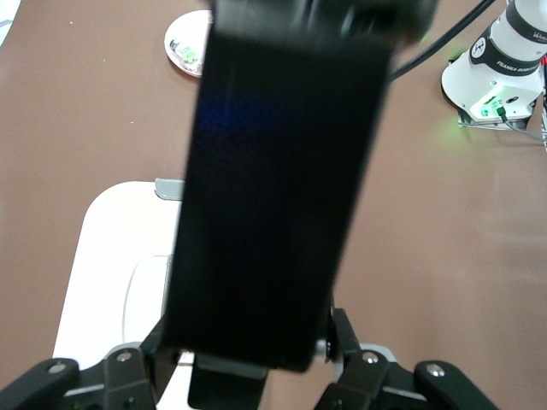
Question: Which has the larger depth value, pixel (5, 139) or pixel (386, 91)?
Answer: Pixel (5, 139).

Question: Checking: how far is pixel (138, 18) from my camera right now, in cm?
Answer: About 74.7cm.

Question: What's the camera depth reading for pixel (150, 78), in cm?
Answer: About 69.4cm.

